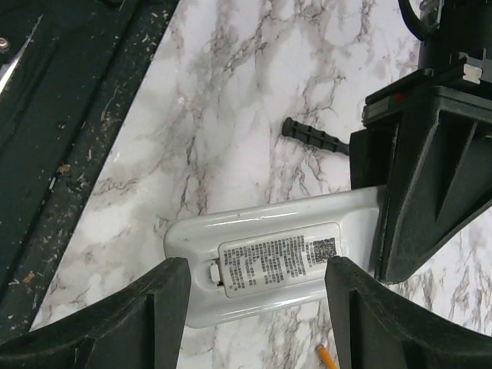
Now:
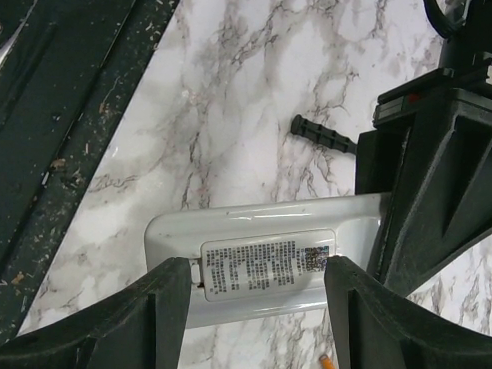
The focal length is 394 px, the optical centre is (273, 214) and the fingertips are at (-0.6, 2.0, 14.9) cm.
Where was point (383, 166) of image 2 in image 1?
[376, 161]
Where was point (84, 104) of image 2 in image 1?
[86, 113]
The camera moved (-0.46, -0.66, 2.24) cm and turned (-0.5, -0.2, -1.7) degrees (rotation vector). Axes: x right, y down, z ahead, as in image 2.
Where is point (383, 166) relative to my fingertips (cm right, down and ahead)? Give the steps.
Match in image 1: (376, 161)
Lens distortion: small
With the camera's turn undone = (376, 161) rotated by (0.5, 0.2, 1.7) degrees = (379, 161)
Shift in y = 161 − 166 = -5 px, too small to triangulate
Depth by eye ≈ 19.5 cm
Right of the camera = (x − centre x) × depth ÷ focal length = (383 − 273) × 19.5 ÷ 394 = 5.4 cm
Down from the camera = (y − centre y) × depth ÷ focal length = (166 − 214) × 19.5 ÷ 394 = -2.4 cm
From the fingertips = (right, down, depth) − fingertips = (5.4, -2.4, 19.5) − (-0.6, 2.0, 14.9) = (6.0, -4.4, 4.6) cm
Is that point where the fingertips would close? no
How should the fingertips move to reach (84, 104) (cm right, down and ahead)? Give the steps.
Match in image 1: (86, 113)
Lens distortion: small
With the camera's turn undone = (86, 113) rotated by (0.5, 0.2, 1.7) degrees = (90, 104)
Shift in x = 90 − 84 = 6 px, too small to triangulate
Depth by eye ≈ 33.6 cm
Right of the camera ≈ -16.3 cm
Down from the camera ≈ -9.4 cm
From the fingertips = (right, down, depth) − fingertips = (-16.3, -9.4, 33.6) − (-0.6, 2.0, 14.9) = (-15.7, -11.4, 18.7) cm
Is that point where the fingertips would close? no
